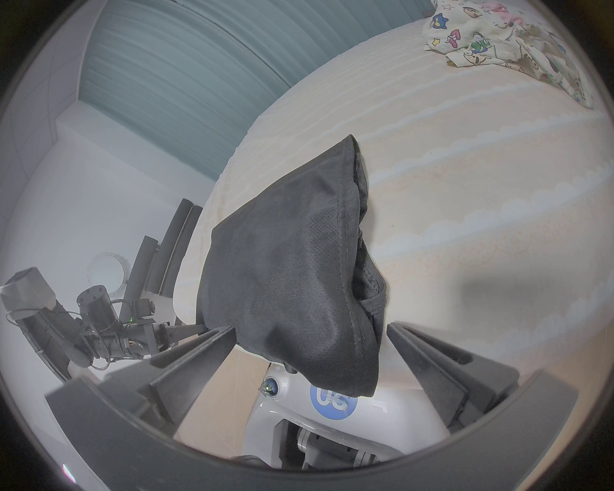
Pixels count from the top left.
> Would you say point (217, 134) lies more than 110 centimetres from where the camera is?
Yes
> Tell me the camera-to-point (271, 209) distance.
18.9 centimetres
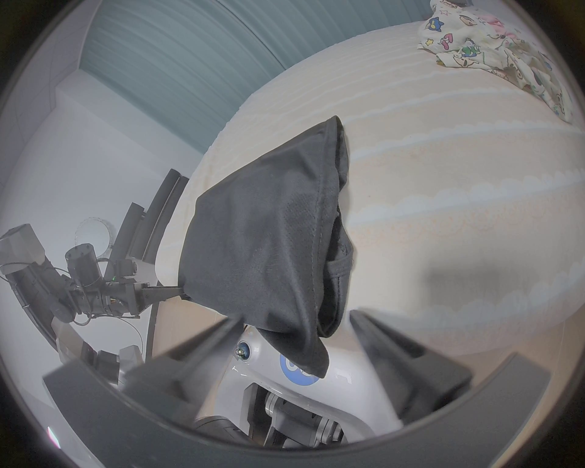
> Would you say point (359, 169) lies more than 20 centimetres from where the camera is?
No
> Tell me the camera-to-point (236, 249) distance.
18.4 centimetres
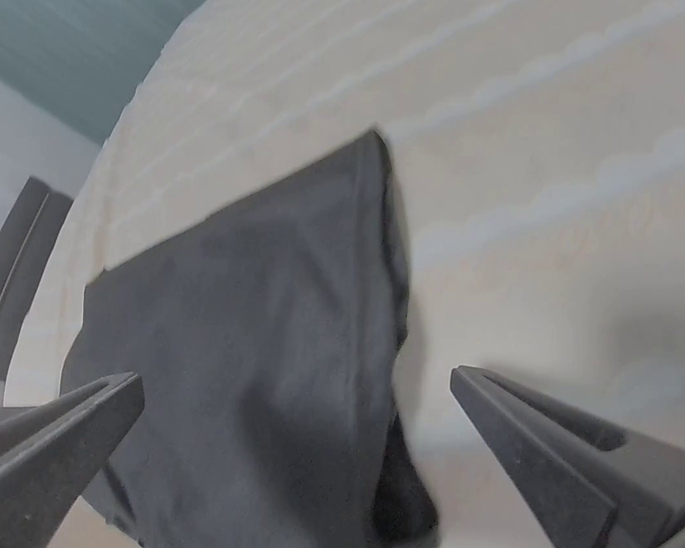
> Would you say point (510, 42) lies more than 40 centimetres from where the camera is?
No
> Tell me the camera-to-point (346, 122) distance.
21.4 centimetres
